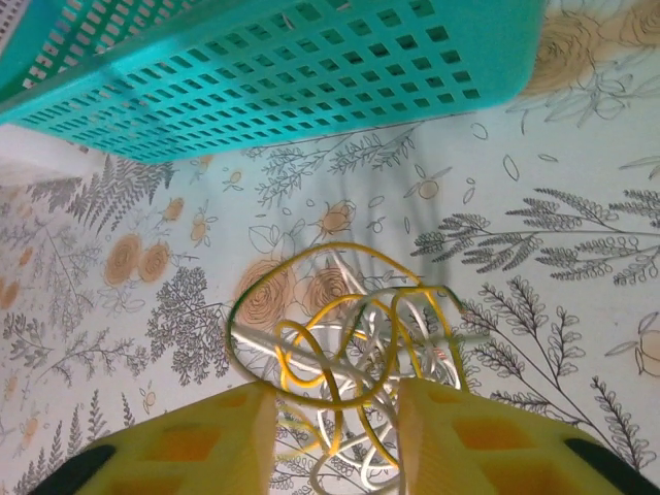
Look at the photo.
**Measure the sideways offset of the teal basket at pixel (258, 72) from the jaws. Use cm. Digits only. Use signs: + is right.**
-3.0

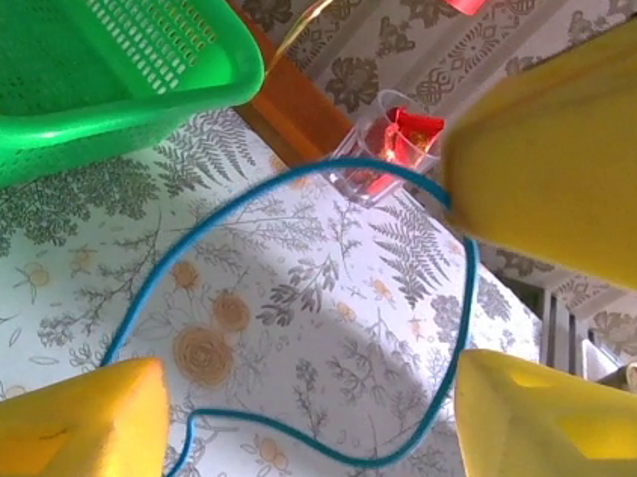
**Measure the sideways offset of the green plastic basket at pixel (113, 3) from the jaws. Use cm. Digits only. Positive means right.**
-15.4

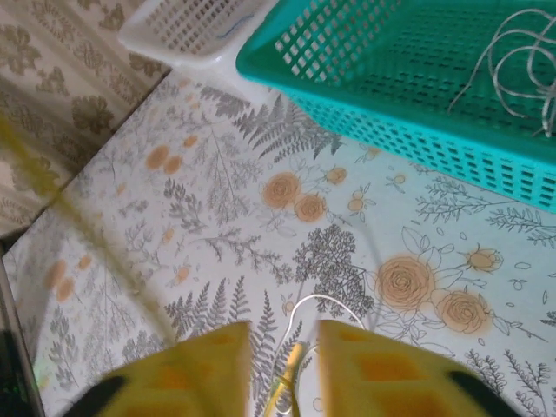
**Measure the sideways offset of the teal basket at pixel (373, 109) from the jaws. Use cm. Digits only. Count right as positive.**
5.4

